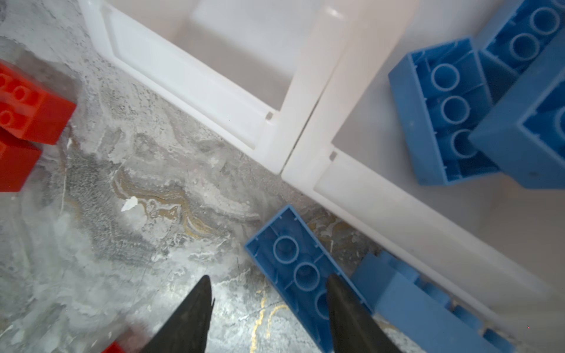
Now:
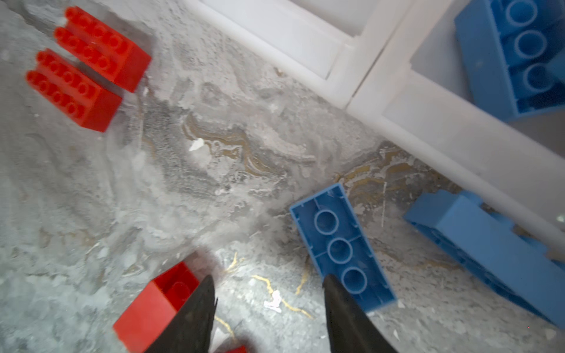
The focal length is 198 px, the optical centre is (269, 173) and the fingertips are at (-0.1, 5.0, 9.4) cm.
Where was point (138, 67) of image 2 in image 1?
[58, 116]
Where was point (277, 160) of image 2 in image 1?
[219, 219]
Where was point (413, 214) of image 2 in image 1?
[359, 279]
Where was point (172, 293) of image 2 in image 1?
out of view
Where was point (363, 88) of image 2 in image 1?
[291, 162]
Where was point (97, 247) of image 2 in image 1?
[10, 330]
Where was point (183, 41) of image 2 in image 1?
[112, 87]
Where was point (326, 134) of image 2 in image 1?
[270, 190]
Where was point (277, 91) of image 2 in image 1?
[217, 143]
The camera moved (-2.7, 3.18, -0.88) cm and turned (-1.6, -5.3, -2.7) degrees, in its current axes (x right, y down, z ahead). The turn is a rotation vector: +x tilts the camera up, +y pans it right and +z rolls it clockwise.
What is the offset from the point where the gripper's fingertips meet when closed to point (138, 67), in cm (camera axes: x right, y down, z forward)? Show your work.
Match in image 1: (58, 116)
Lens distortion: small
Corrected for the turn = (58, 116) rotated by (1.6, 5.3, 2.7) degrees = (95, 106)
Disparity in x = 95 − 138 = -43 px
Pixels from centre = 95 − 269 = -174 px
Depth = (focal length × move right − pixels from centre × move ahead) / disparity = (198 × (-2.7) − (-174) × (-0.88)) / (-43) = (-534.6 − 153.12) / (-43) = -687.72 / (-43) = 16.0 cm
Right of the camera ≈ -10.6 cm
Down from the camera ≈ -8.1 cm
Offset = (right, down, depth) − fingertips = (-10.6, -8.1, 16.0) − (-0.1, 5.0, 9.4) = (-10.5, -13.1, 6.6) cm
Between the fingers? no
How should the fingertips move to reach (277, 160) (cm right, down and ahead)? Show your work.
Match in image 1: (219, 219)
Lens distortion: small
Corrected for the turn = (219, 219) rotated by (1.6, 5.3, 2.7) degrees = (236, 210)
Disparity in y = 210 − 160 = 50 px
Pixels from centre = 210 − 173 = 37 px
Depth = (focal length × move down − pixels from centre × move ahead) / disparity = (198 × 3.18 − 37 × (-0.88)) / 50 = (629.64 − (-32.56)) / 50 = 662.2 / 50 = 13.2 cm
Right of the camera = (x − centre x) × depth / focal length = (277 − 269) × 13.2 / 198 = 0.5 cm
Down from the camera = (y − centre y) × depth / focal length = (160 − 173) × 13.2 / 198 = -0.9 cm
Offset = (right, down, depth) − fingertips = (0.5, -0.9, 13.2) − (-0.1, 5.0, 9.4) = (0.6, -5.9, 3.8) cm
Between the fingers? no
